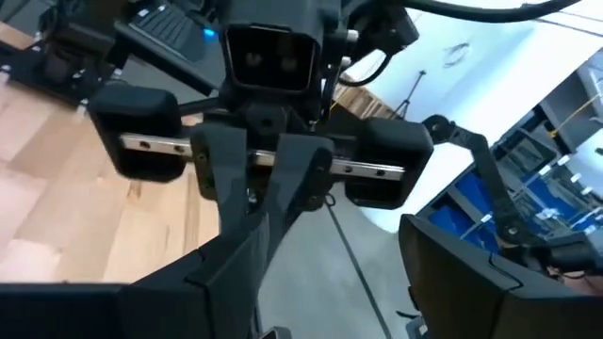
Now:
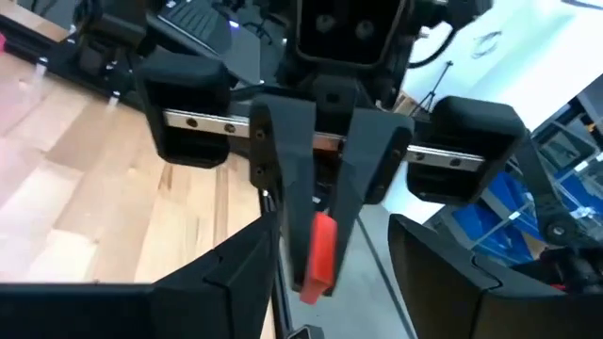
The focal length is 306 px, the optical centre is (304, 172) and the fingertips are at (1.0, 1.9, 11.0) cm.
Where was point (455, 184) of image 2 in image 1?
[384, 190]
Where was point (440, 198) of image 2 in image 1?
[371, 203]
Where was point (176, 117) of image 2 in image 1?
[130, 141]
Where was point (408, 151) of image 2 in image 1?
[337, 165]
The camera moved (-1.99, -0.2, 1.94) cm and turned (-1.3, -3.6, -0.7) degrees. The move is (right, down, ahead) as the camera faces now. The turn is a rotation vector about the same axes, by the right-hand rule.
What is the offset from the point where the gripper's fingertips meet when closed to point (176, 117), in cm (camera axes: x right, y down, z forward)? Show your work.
In image 1: (130, 141)
Lens distortion: small
Corrected for the turn = (130, 141) rotated by (1.3, 3.6, 0.7) degrees = (155, 133)
Parallax in x = 155 - 176 = -21 px
Pixels from centre = 155 - 304 = -149 px
Depth = (focal length · move right - pixels from centre · move ahead) / parallax = (306 · (-1.99) - (-149) · 1.94) / (-21) = (-608.94 - (-289.06)) / (-21) = -319.88 / (-21) = 15.2 cm
Right of the camera = (x - centre x) · depth / focal length = (176 - 304) · 15.2 / 306 = -6.4 cm
Down from the camera = (y - centre y) · depth / focal length = (117 - 172) · 15.2 / 306 = -2.7 cm
Offset = (right, down, depth) - fingertips = (-6.4, -2.7, 15.2) - (1.0, 1.9, 11.0) = (-7.4, -4.6, 4.2) cm
Between the fingers? no
